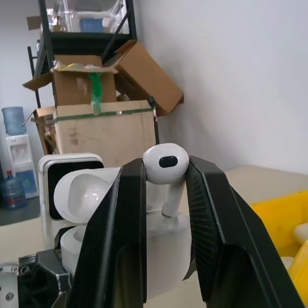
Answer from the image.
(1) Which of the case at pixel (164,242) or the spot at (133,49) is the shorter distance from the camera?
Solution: The case at pixel (164,242).
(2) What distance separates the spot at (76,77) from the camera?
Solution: 1014 millimetres.
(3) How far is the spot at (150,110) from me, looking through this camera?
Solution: 1154 millimetres.
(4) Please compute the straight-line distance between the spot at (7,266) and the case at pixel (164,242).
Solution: 189 millimetres.
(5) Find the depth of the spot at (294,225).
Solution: 430 millimetres.
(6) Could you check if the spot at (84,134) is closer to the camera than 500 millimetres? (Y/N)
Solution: N.
